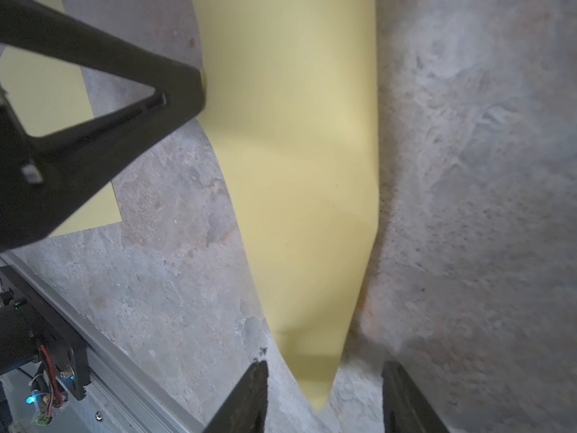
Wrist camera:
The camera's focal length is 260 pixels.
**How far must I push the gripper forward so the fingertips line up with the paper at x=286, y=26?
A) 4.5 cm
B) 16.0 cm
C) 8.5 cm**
A

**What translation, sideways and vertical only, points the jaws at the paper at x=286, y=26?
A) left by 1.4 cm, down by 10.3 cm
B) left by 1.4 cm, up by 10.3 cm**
B

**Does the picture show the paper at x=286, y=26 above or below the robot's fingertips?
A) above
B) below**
A

